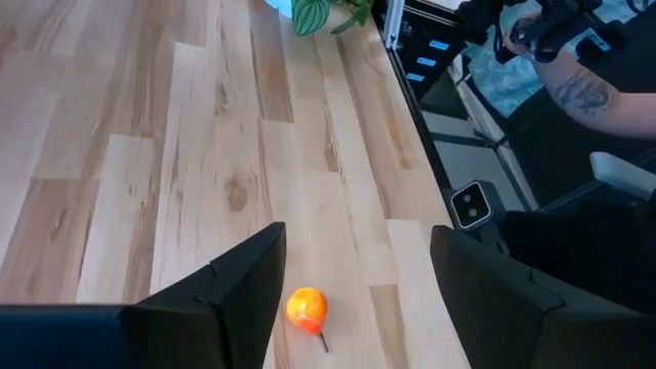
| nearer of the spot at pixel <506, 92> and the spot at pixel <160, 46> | spot at pixel <160, 46> |
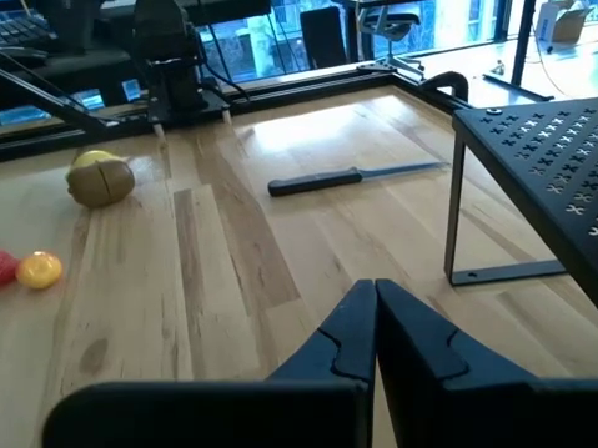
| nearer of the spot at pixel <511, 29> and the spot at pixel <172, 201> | spot at pixel <172, 201> |
